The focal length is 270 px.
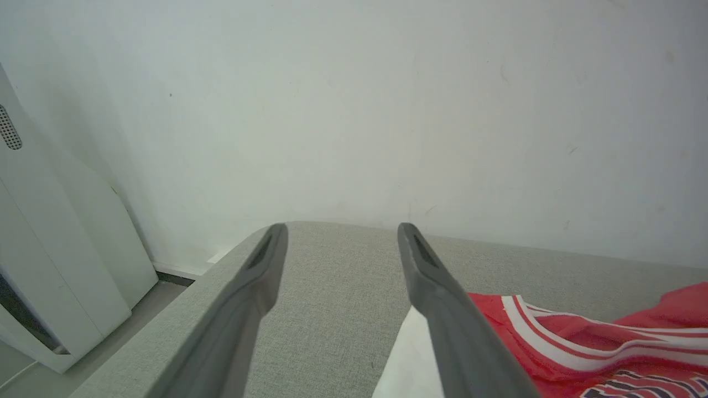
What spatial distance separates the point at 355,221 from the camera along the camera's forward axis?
0.572 metres

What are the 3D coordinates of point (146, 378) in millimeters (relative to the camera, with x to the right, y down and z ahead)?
(-181, 163, 228)

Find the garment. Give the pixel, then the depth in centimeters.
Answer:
(581,343), 18.6 centimeters

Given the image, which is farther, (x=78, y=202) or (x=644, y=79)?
(x=78, y=202)

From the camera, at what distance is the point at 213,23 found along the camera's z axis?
475 mm

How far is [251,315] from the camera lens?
70 mm

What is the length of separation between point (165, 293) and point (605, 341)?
104.4 centimetres

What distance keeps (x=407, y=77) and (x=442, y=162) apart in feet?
0.505

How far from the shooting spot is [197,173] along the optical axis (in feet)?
2.102

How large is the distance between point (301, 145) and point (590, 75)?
47.0cm

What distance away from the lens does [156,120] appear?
0.606 m

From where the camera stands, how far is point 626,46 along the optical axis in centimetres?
33.2

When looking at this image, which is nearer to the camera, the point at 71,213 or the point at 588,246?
the point at 588,246

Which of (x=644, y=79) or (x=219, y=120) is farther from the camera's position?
(x=219, y=120)

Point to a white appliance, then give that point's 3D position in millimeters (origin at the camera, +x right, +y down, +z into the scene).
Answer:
(56,265), at (-688, 168, 591)

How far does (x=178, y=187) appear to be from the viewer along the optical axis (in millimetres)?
680

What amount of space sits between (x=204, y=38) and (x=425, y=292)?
1.969ft

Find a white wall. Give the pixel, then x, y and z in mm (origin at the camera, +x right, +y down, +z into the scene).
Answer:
(387, 111), at (60, -138, 458)

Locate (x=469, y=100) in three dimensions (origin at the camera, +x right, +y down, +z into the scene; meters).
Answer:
(0.182, -0.143, 0.417)

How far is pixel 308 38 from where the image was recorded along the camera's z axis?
44.4cm
